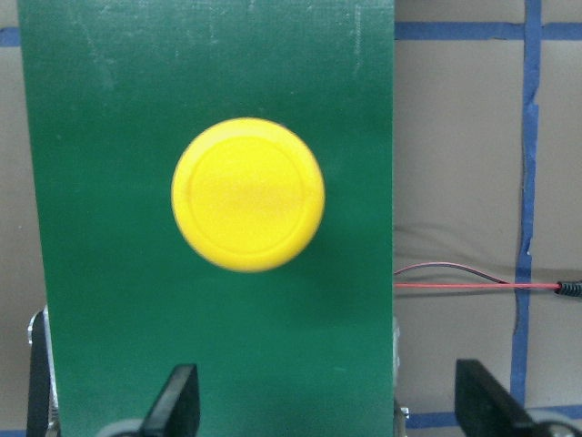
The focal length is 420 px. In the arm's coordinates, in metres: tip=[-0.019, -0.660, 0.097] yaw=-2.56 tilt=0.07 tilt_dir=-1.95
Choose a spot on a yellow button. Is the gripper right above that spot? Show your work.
Yellow button: at (249, 191)
Where the gripper would land: (316, 345)
Error right in the picture ≈ -0.025 m
Error up in the picture ≈ 0.068 m
Picture right, in the arm's axes = (cos(yaw), sin(yaw)) = (cos(-2.56), sin(-2.56)) = (-0.836, -0.549)
Picture up, in the arm's axes = (-sin(yaw), cos(yaw)) = (0.549, -0.836)
Move = error right × picture right + error up × picture up = -0.025 × (-0.836, -0.549) + 0.068 × (0.549, -0.836) = (0.058, -0.043) m
Target = tip + move = (-0.019, -0.660) + (0.058, -0.043) = (0.039, -0.703) m
Distance to move = √(0.058² + (-0.043)²) = 0.072 m
Lined up (within 0.02 m)? 0.072 ≥ 0.02, so no
